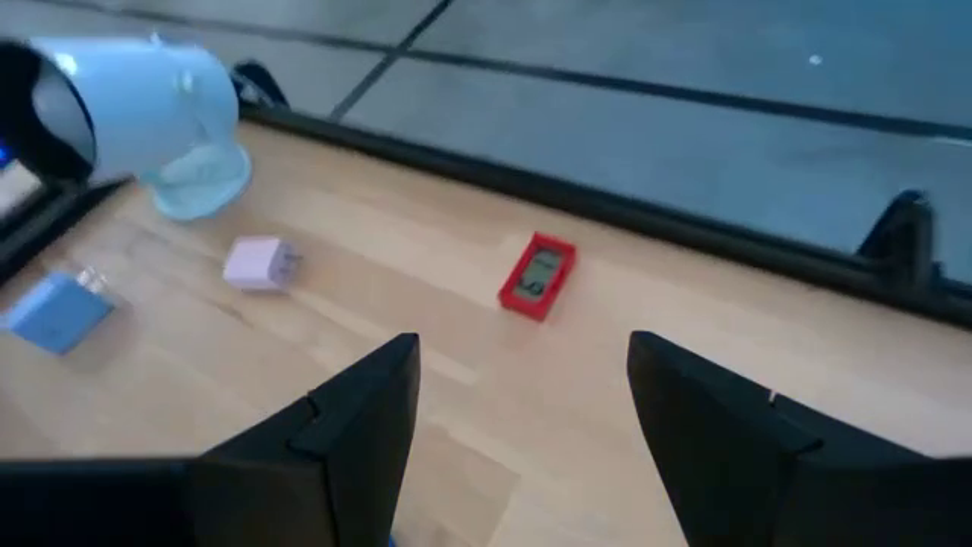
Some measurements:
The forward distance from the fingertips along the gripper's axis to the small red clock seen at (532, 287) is 230 millimeters.
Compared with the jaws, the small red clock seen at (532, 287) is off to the right.
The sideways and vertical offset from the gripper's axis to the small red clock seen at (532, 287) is 23 millimeters right and 79 millimeters down.
